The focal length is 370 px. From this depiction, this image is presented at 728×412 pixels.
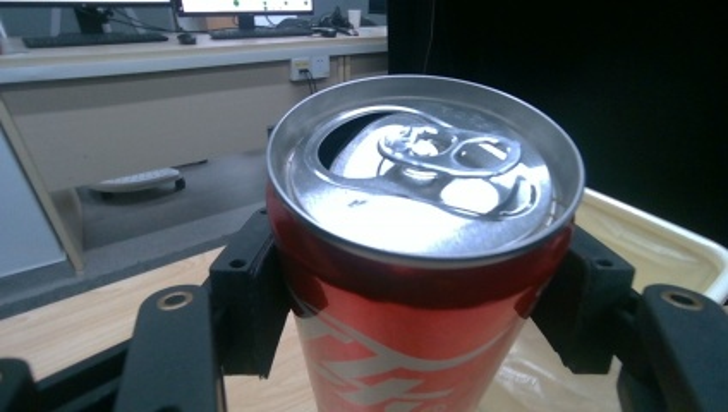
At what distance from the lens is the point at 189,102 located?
1.381 meters

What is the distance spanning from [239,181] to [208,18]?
0.818 metres

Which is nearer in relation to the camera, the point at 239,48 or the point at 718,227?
the point at 718,227

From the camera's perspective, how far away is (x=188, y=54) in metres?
1.297

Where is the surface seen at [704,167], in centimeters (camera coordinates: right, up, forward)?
(75.7, 8.7, 82.3)

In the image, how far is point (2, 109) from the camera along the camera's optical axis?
1.081 meters

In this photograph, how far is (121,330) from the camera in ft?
1.270

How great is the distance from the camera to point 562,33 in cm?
108.4

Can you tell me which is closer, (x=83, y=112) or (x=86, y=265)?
(x=83, y=112)

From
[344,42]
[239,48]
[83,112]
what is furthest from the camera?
[344,42]

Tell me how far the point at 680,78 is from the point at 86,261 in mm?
1954

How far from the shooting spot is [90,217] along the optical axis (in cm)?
171.3

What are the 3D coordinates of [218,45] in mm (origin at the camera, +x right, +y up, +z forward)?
(-535, 593, 1365)

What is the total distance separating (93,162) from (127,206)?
1.889ft

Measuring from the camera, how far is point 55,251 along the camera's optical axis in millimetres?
1313

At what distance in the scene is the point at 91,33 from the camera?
1.471 metres

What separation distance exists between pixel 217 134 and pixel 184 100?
0.178 metres

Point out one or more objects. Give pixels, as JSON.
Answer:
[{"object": "can", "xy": [421, 258]}]
